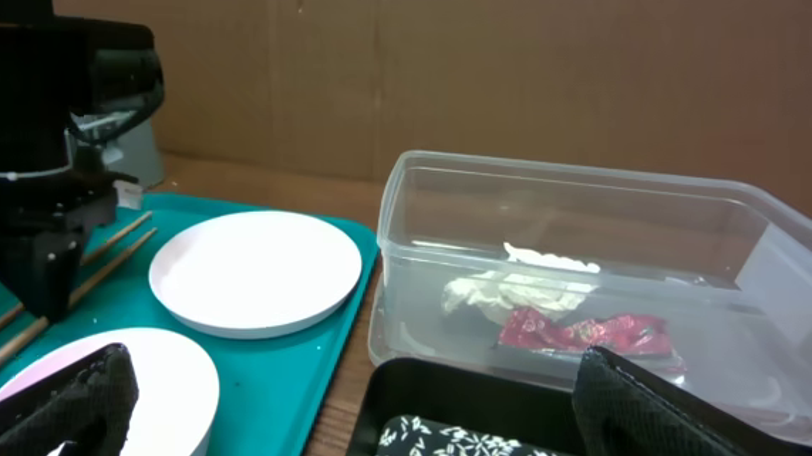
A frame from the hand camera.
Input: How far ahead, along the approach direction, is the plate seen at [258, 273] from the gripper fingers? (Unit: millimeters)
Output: 289
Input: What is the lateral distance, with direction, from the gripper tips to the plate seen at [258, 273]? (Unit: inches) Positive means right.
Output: -3.5
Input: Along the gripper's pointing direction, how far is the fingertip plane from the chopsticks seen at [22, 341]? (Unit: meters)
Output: 0.187
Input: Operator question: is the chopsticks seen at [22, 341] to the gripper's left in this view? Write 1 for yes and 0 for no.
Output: 1
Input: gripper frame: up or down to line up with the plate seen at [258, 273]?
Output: down
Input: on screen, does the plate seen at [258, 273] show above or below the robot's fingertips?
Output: above
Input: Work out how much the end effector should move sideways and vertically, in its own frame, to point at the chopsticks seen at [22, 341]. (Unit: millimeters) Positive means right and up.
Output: -243, -161
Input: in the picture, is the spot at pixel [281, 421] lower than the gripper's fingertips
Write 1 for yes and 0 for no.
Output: 1
